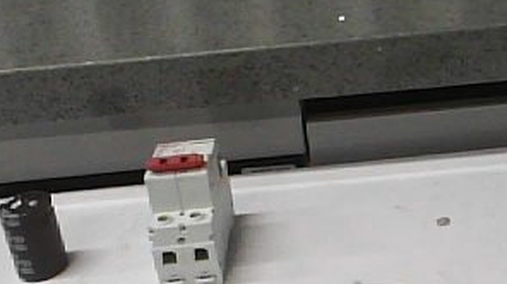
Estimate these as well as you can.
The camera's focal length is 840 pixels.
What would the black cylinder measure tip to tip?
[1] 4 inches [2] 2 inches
2
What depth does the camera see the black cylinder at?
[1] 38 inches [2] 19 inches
2
